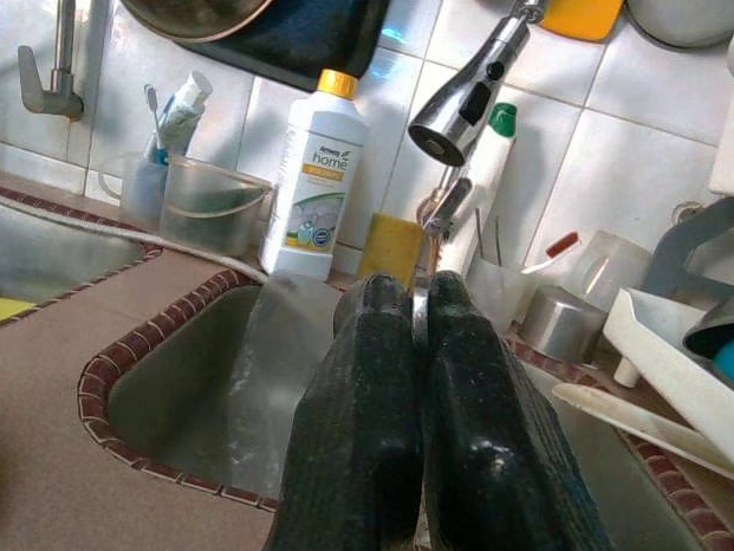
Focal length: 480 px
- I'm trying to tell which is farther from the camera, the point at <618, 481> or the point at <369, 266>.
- The point at <369, 266>
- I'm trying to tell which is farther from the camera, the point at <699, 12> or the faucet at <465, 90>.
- The point at <699, 12>
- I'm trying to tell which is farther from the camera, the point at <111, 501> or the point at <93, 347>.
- The point at <93, 347>
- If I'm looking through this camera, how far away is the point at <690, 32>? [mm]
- 504 mm
